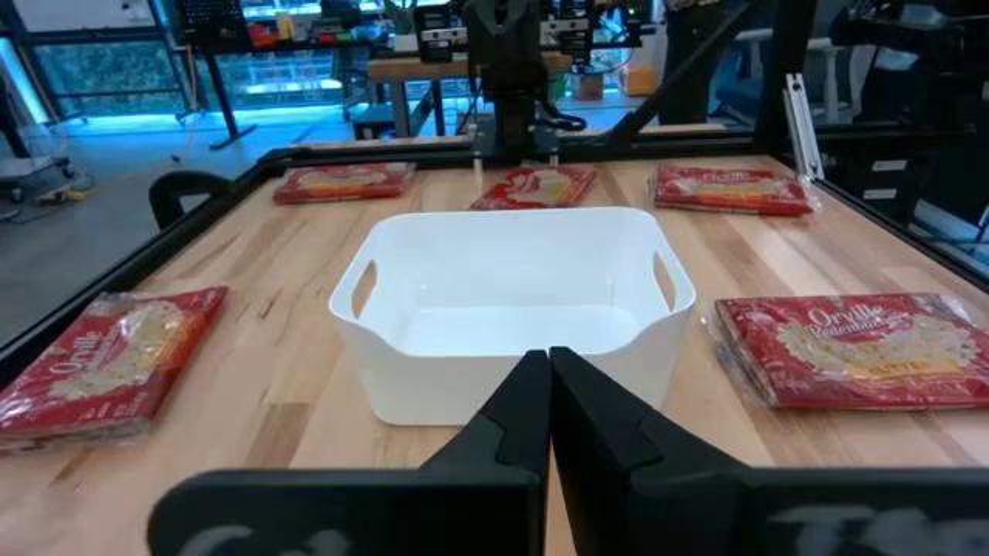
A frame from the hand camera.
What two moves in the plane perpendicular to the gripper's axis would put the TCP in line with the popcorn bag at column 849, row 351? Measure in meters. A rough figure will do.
0.23 m right and 0.11 m down
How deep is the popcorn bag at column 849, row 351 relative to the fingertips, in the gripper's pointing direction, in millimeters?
approx. 208 mm
